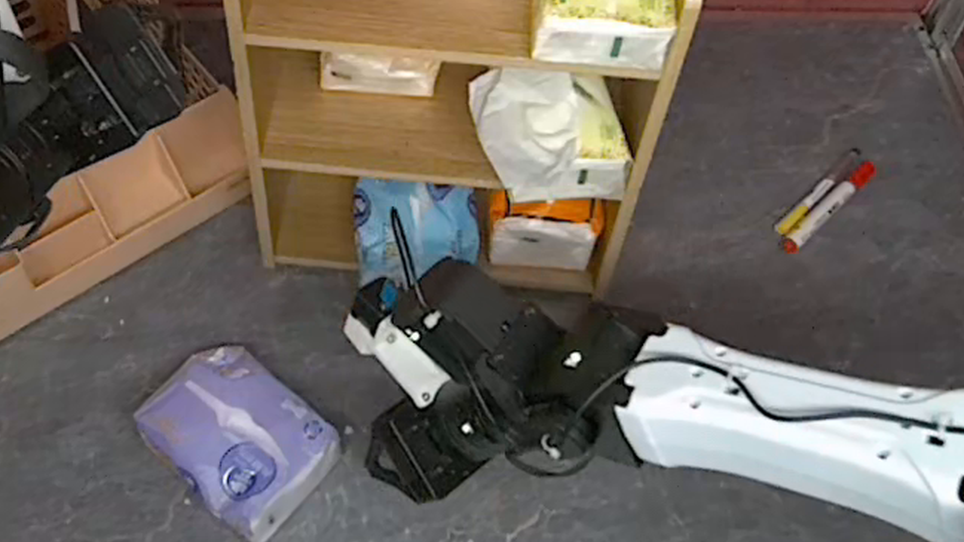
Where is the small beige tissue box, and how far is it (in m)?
(385, 74), 0.907 m
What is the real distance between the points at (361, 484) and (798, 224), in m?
0.494
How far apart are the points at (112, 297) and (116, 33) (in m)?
0.507
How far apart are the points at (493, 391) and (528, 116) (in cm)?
26.2
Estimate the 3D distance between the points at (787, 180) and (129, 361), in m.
0.671
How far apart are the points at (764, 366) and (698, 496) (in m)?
0.388
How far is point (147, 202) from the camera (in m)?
1.027
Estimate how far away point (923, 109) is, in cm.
117.8
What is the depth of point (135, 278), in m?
1.018
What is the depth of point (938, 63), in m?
1.248
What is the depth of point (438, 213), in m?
0.994
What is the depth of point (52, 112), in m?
0.541
